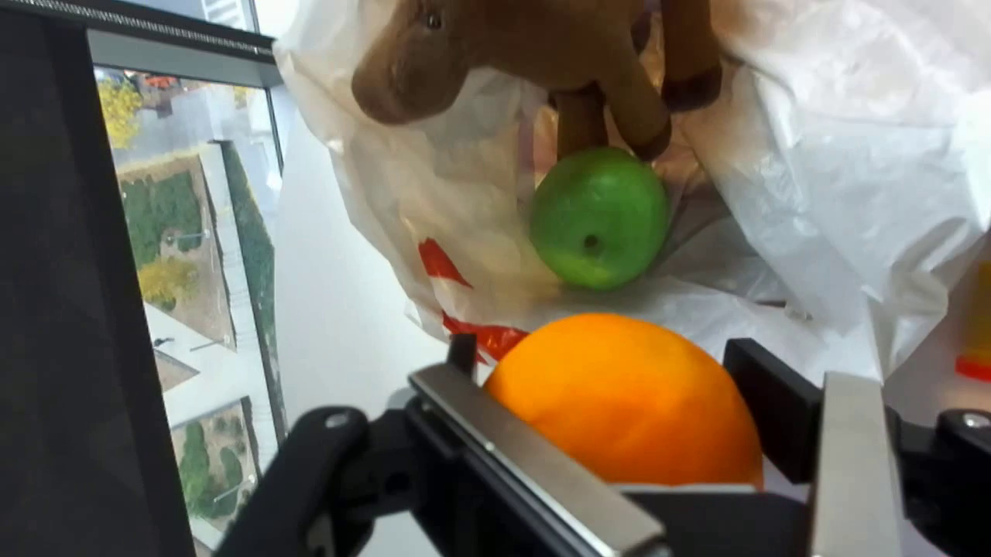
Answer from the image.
- Let's figure out how wide the green round fruit at pixel (601, 220) is. [centimeters] Round it.
- 7 centimetres
- distance camera the brown toy animal at pixel (526, 46)
[centimeters] Round it.
- 25 centimetres
- Compare the depth of the white plastic bag at pixel (836, 179) and the green round fruit at pixel (601, 220); which is closer to the camera?
- the white plastic bag
